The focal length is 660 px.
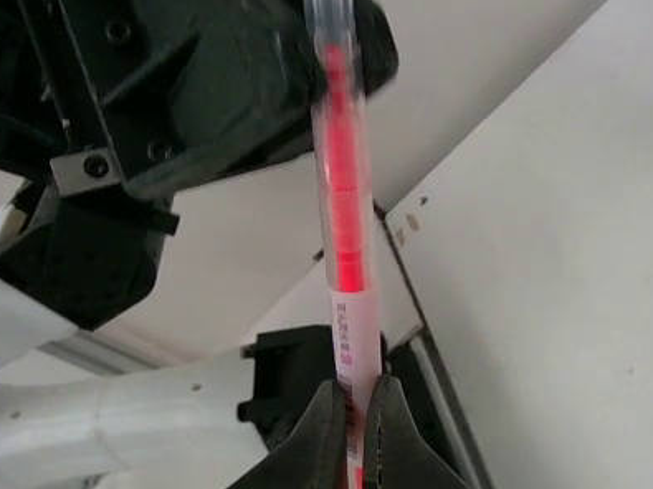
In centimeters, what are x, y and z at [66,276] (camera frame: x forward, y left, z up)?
(29.2, 11.1, -1.5)

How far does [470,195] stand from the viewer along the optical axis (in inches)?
23.30

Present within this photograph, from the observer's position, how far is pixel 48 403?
0.423 m

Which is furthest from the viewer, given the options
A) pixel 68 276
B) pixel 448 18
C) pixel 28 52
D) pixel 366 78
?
pixel 448 18

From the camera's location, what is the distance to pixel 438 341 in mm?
521

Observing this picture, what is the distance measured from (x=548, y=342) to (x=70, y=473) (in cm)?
32.6

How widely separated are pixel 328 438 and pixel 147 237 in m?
0.202

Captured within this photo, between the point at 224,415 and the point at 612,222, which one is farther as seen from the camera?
the point at 612,222

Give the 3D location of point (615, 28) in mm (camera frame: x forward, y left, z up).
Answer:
(556, -248, 185)

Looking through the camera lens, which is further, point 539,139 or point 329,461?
point 539,139

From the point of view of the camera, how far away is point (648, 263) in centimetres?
40.5

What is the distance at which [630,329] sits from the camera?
38.9 centimetres

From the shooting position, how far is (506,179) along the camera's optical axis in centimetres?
56.4

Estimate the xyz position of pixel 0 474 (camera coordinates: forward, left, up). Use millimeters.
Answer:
(414, 204, -145)

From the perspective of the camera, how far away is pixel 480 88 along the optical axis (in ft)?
2.127

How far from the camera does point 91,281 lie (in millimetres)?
294

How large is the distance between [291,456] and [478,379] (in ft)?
1.299

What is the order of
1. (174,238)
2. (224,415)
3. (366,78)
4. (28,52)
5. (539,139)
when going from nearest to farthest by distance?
(366,78) < (28,52) < (224,415) < (539,139) < (174,238)

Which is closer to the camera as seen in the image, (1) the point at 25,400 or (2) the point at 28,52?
(2) the point at 28,52

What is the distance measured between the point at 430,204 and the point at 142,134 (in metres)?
0.489

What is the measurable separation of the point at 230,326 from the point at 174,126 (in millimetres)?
626

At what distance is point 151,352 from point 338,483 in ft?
2.396

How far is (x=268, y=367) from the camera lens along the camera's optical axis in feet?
1.335
